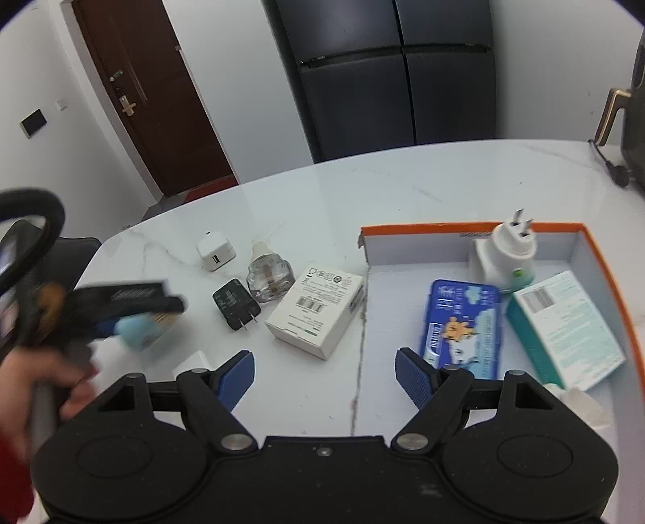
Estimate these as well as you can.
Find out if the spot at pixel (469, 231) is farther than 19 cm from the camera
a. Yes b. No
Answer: a
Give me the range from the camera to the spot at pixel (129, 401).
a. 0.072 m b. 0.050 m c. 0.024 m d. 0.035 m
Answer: a
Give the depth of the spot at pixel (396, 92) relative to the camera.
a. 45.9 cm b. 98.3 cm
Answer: b
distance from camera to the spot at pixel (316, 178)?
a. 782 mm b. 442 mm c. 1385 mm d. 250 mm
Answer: b
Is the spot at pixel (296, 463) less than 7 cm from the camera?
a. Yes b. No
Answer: a
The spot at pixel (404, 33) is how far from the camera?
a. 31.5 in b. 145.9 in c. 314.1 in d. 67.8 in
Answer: a
